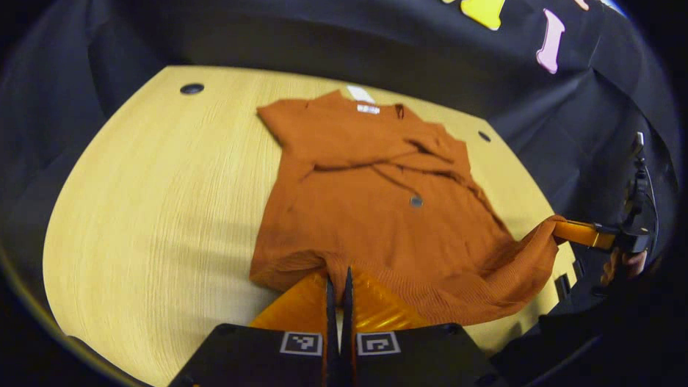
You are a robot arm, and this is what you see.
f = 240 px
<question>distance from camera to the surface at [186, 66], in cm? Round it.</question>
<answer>Depth: 41 cm.</answer>
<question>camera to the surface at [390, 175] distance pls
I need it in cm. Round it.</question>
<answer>It's roughly 35 cm from the lens.</answer>
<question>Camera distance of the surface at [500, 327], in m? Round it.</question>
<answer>Its depth is about 0.22 m.</answer>
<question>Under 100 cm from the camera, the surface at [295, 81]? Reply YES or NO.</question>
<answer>YES</answer>
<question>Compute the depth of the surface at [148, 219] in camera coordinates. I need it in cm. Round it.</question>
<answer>The camera is 20 cm from the surface at [148, 219].</answer>
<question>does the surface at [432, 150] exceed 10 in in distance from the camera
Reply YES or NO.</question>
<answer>YES</answer>
